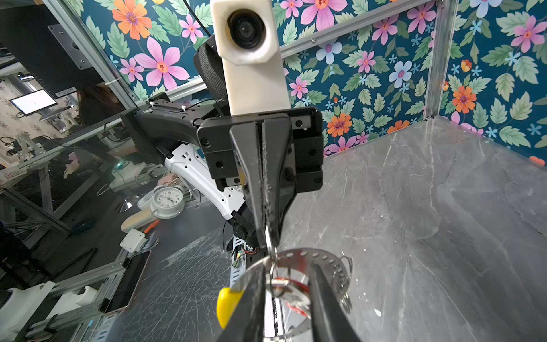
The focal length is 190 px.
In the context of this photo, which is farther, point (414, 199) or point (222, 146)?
point (414, 199)

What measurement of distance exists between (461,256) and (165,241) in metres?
0.837

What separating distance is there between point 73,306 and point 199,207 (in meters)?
0.428

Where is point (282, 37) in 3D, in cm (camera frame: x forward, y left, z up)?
(59.3, 1.3, 37.0)

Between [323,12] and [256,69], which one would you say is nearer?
[256,69]

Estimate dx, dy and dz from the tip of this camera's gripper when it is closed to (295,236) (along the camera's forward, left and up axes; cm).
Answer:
(45.1, -2.8, -14.1)

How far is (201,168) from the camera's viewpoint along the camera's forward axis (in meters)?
0.449

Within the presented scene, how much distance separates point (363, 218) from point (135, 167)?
49.85 inches

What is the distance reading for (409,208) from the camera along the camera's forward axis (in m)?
0.508

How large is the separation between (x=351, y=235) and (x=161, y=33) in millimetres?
737

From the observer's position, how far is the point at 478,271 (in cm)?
37.0

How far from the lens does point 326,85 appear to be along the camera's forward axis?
697 millimetres

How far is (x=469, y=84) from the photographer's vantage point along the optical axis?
0.631m

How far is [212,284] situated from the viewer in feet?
1.664

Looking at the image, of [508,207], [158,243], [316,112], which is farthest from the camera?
[158,243]

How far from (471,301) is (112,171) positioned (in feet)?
4.989

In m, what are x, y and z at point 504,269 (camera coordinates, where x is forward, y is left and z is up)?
(0.361, -0.410, -0.186)

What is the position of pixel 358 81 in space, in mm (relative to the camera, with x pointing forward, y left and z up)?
(706, -263, 287)

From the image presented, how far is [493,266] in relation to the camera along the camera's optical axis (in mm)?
368

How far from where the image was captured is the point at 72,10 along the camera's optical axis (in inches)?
19.02

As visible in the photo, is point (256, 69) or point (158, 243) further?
point (158, 243)

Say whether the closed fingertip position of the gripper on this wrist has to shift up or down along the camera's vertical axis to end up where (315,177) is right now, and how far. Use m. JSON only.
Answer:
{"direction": "up", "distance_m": 0.039}

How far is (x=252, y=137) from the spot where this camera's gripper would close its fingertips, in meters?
0.083

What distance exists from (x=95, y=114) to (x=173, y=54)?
38.1 centimetres

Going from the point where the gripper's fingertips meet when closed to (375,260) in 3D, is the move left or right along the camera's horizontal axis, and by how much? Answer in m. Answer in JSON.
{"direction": "right", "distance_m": 0.204}

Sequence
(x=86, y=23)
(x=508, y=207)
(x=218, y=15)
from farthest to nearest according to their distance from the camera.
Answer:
(x=86, y=23) > (x=508, y=207) > (x=218, y=15)

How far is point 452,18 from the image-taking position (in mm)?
612
